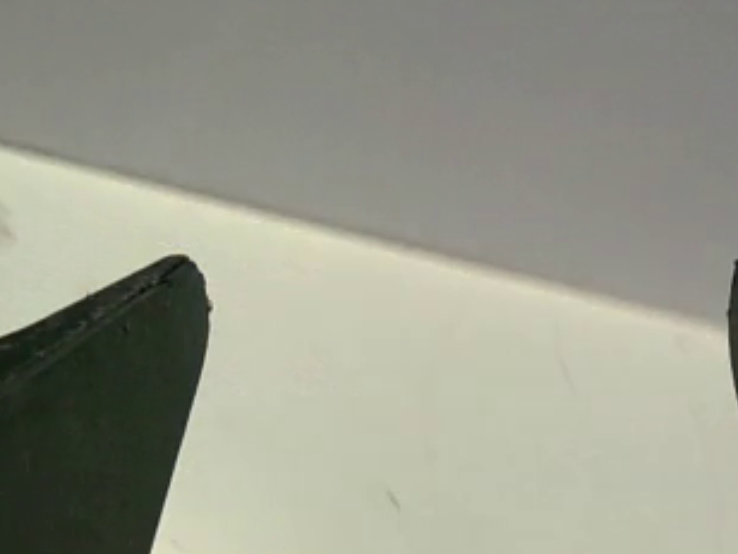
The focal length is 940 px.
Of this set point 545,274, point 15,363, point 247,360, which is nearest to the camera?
point 15,363

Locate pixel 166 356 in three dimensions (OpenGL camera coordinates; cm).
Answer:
(-2.8, -1.1, -13.9)

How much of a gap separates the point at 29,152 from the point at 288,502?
23.6cm

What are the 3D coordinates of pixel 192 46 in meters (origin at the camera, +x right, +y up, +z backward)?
(-0.086, 0.113, -0.467)

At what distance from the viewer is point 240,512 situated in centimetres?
50.8

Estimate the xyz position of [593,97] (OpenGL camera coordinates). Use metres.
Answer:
(0.124, 0.099, -0.506)

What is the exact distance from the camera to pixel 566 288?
69.1cm

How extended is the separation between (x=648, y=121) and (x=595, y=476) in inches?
9.59

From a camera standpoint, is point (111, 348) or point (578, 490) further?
point (578, 490)

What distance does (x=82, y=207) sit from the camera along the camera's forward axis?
0.538m

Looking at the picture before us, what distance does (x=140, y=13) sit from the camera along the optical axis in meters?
0.446

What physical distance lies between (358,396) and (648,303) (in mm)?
279

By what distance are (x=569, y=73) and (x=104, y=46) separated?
0.235 m

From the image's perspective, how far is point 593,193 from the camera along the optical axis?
595 mm

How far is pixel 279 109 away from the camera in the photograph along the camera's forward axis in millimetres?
511

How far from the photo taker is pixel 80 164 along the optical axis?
0.549 meters

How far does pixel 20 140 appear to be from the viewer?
1.744 feet

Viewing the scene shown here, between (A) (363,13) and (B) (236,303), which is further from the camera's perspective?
(B) (236,303)

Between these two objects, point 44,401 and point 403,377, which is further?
point 403,377

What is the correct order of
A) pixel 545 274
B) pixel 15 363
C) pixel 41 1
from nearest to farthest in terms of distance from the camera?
pixel 15 363 → pixel 41 1 → pixel 545 274

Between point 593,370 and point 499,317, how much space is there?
0.271ft

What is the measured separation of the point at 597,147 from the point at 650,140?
3.2 centimetres

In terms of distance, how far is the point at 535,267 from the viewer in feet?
2.221
